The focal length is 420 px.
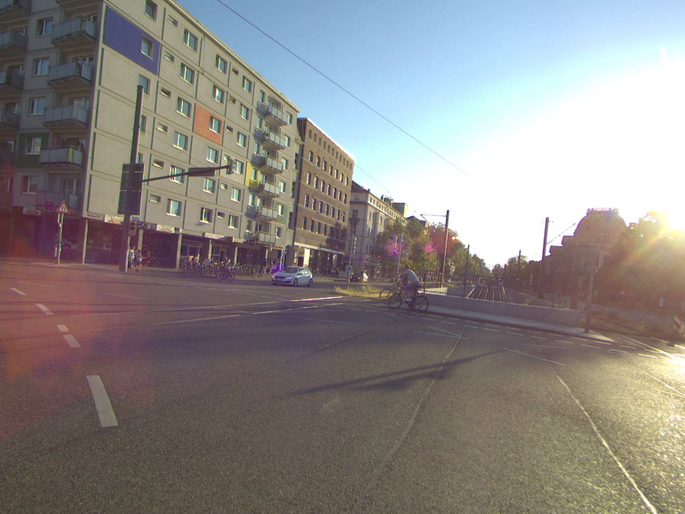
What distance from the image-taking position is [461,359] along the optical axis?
25.6 feet

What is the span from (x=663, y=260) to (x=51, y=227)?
3714 inches

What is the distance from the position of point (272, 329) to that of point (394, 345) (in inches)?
95.7

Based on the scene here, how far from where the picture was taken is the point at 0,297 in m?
8.40

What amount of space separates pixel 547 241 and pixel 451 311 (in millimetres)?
21978

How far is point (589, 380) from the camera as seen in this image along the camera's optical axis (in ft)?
24.1

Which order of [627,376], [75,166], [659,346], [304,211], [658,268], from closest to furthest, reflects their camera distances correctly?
[627,376] < [659,346] < [75,166] < [304,211] < [658,268]

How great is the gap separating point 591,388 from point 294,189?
52.8m

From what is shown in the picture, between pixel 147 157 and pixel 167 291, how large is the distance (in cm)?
2332

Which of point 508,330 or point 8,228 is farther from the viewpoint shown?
point 8,228

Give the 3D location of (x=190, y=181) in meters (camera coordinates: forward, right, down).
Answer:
(37.74, -13.81, -6.56)

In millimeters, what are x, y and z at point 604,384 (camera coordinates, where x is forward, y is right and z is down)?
(7264, 4383, 2060)

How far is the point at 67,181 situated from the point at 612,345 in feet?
109

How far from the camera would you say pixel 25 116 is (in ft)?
99.1

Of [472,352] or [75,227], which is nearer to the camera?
[472,352]

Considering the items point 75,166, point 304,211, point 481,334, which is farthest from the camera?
point 304,211

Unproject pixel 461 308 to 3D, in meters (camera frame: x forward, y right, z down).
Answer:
(19.80, 5.47, 2.31)

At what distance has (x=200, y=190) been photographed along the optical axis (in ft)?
128

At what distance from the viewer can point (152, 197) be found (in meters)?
34.0

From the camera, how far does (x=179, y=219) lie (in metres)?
36.8

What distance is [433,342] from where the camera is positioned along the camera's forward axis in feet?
31.0

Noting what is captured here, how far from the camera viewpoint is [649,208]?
83189 mm

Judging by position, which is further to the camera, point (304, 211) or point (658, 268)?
point (658, 268)
